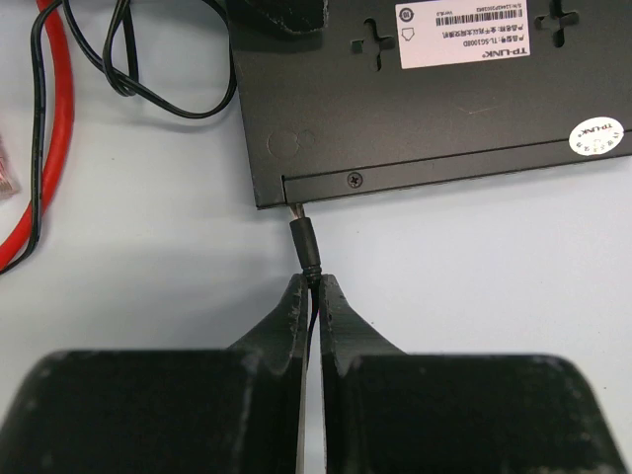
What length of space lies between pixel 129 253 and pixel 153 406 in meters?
0.138

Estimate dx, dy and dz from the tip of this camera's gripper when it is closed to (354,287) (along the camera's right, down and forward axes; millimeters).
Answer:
(16, 2, 10)

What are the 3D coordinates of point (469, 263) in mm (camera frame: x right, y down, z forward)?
(63, 10, 160)

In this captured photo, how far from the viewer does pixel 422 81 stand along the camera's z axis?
13.2cm

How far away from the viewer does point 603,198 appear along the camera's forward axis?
161 millimetres

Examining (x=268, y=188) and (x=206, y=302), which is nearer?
(x=268, y=188)

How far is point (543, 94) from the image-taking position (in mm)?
135

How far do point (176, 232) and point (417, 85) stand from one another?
107 mm

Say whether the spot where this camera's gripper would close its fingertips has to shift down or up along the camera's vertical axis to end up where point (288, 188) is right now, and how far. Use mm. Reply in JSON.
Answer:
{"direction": "up", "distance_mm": 35}

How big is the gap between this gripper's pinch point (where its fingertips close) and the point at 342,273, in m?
0.015

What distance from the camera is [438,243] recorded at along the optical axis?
159 mm

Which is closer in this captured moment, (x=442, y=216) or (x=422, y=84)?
(x=422, y=84)

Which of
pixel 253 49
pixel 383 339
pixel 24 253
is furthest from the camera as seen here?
pixel 24 253

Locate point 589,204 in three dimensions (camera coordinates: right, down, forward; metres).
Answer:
(0.113, -0.015, 0.161)

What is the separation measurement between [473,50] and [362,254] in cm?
8.4

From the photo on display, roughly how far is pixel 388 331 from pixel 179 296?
87mm

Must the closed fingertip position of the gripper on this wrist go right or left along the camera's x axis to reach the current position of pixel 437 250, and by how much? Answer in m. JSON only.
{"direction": "right", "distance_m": 0.051}

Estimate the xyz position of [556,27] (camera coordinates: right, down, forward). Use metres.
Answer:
(0.083, -0.074, 0.133)

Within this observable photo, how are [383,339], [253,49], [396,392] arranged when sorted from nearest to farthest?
1. [396,392]
2. [383,339]
3. [253,49]

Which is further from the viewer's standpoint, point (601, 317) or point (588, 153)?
point (601, 317)

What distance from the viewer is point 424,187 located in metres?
0.157

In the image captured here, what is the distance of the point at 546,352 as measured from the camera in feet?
0.540

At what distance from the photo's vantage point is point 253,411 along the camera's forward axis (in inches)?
1.51

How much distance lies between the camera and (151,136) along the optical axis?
0.497 ft

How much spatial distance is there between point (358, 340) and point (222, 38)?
12.9 cm

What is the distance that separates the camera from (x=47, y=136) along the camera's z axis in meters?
0.150

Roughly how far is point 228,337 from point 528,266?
0.129 meters
